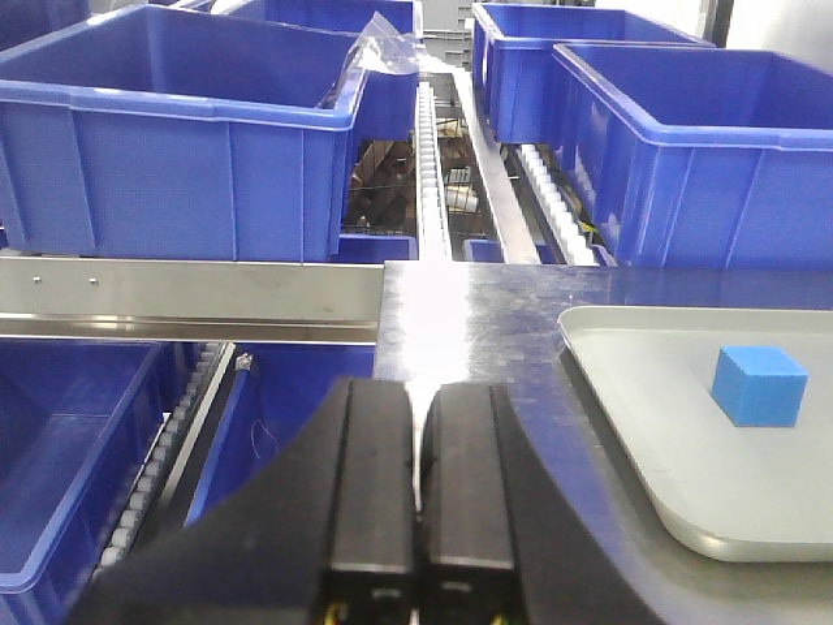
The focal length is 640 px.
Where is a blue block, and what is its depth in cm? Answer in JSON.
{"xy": [760, 383], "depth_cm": 36.7}
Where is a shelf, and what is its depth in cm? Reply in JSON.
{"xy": [195, 297], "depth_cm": 65.0}
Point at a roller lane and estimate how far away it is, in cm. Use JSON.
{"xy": [431, 158], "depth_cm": 100.3}
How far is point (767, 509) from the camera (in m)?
0.318
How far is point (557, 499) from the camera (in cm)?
8.8
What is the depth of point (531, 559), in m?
0.074
